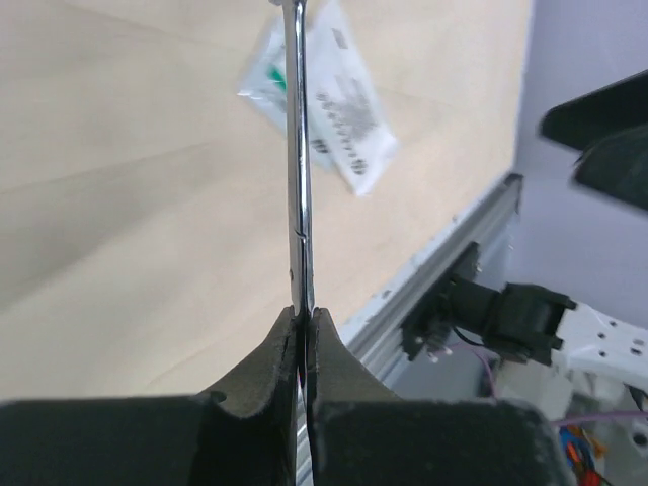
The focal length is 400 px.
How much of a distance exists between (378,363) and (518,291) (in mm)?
186

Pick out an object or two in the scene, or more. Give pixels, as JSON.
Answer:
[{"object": "scissors", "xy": [296, 152]}]

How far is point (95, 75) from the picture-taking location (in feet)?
0.505

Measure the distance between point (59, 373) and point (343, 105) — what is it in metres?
0.215

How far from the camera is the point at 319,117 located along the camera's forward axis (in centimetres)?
24.4

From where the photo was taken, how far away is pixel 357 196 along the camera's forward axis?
0.313 metres

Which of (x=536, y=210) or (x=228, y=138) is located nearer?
(x=228, y=138)

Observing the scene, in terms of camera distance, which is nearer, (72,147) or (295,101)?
(295,101)

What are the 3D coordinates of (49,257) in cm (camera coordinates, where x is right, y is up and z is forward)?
(-11.5, -0.5, 16.0)

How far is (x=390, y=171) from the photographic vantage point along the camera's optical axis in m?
0.343

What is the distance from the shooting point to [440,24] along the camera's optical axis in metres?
0.342

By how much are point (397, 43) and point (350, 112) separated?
3.21 inches

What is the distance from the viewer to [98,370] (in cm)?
18.9

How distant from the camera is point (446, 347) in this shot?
58.8 cm

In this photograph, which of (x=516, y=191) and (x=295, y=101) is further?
(x=516, y=191)

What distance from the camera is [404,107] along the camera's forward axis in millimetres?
332

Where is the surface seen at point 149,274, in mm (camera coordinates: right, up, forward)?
(-91, -14, 196)

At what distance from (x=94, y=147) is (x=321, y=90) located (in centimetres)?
13.2
